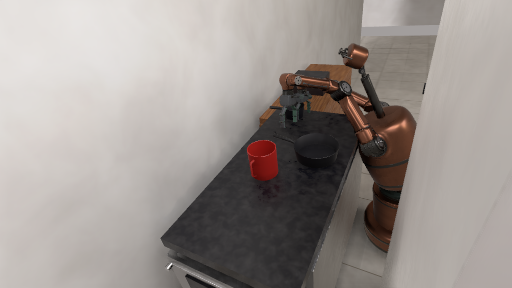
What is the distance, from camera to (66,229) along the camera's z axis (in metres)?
1.032

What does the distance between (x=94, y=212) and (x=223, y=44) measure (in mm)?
1161

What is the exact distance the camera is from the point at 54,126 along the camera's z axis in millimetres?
938

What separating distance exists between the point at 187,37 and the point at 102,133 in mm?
657

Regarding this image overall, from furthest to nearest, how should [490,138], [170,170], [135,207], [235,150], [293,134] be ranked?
[235,150]
[293,134]
[170,170]
[135,207]
[490,138]

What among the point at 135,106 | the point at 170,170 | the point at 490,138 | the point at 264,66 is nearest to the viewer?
the point at 490,138

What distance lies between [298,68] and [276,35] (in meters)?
0.657

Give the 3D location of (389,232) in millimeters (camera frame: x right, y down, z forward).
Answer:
(966, 640, 1974)

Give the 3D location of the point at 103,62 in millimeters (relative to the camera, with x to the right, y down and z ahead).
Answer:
(-588, -314, 1051)

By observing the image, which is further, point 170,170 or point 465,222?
point 170,170

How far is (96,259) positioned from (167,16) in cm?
113.0

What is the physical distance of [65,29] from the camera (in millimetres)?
919

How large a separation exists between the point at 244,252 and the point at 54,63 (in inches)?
39.04

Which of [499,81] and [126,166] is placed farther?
[126,166]

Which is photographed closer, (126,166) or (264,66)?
(126,166)

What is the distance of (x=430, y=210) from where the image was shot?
42.5 cm

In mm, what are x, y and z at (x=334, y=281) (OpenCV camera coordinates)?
(528, 924, 1833)

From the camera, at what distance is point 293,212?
4.289ft

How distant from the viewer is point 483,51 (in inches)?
11.20

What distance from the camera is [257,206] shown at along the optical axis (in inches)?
53.91

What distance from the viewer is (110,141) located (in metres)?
1.131

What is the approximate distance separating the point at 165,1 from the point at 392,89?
3.997 metres

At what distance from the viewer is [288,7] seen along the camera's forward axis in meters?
2.430
